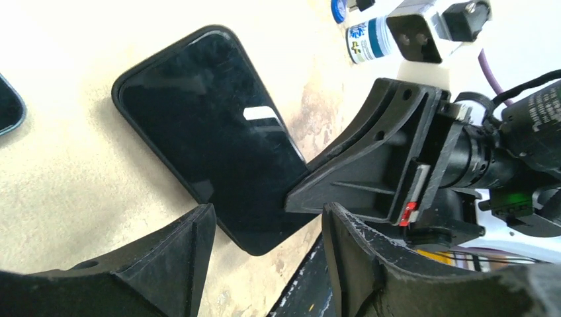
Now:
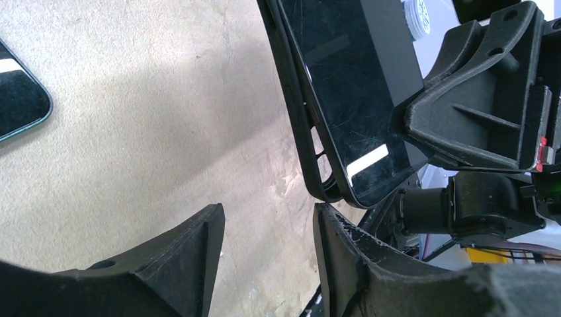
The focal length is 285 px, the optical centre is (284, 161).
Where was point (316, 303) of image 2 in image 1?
[280, 306]
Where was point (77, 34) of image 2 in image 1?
[52, 36]
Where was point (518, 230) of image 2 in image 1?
[462, 238]
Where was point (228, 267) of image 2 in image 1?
hidden
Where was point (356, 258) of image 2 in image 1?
on the gripper
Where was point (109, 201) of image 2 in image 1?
[81, 210]
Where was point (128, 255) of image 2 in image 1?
on the gripper
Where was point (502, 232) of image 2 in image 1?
[448, 242]
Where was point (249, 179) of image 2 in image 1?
hidden
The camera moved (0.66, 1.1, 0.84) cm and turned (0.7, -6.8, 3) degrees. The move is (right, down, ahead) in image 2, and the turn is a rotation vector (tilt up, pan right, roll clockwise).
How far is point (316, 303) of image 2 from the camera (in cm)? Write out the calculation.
In image 1: (280, 306)
Lens distortion: small
With the camera's turn undone = (280, 306) rotated by (-0.7, 6.8, -3) degrees = (322, 311)
Disparity in y = 311 − 303 = 8 px, too small to triangulate
Depth by eye ≈ 25.8 cm
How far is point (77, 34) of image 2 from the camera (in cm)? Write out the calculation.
In image 1: (52, 36)
Lens distortion: small
With the camera's turn undone = (52, 36) rotated by (-0.7, 6.8, -3) degrees = (99, 61)
Disparity in y = 61 − 34 = 27 px
Pixels from centre = 61 − 161 = -100 px
Depth = (focal length × move down − pixels from centre × move ahead) / disparity = (285 × 1.1 − (-100) × 0.84) / 27 = (313.5 − (-84)) / 27 = 397.5 / 27 = 14.7 cm
